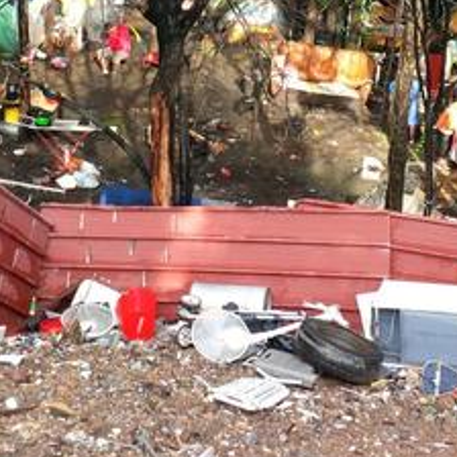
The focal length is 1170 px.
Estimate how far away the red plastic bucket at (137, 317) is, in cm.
783.2
